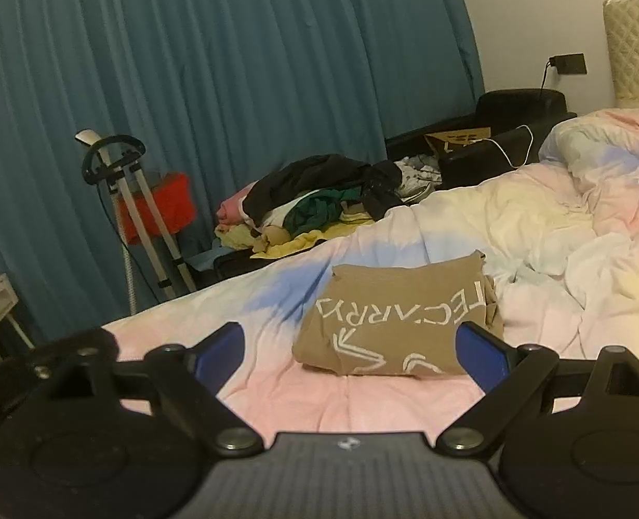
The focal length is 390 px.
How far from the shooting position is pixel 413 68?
1.759 metres

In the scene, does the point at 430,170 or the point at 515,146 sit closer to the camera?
the point at 515,146

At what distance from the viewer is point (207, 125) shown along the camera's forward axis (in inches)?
64.85

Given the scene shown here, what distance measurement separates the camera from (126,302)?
1.807 metres

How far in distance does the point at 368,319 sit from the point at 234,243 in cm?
113.8

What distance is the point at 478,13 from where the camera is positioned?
62.80 inches

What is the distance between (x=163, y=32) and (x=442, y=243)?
1.558m

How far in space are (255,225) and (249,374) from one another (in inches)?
38.35

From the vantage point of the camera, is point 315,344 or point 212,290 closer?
point 315,344

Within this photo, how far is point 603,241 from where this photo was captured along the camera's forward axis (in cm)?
46.7

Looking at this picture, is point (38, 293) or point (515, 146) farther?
point (38, 293)

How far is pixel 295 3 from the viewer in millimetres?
1520

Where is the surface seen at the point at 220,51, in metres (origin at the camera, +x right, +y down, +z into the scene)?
(-0.472, -0.938, 1.536)

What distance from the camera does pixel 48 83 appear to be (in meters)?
1.372

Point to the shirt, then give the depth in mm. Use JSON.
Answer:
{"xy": [396, 323], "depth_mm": 468}

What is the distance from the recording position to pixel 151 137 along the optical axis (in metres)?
1.566

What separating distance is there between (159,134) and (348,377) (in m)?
1.549

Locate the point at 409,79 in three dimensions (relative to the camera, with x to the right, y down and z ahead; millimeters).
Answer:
(447, -915, 1776)
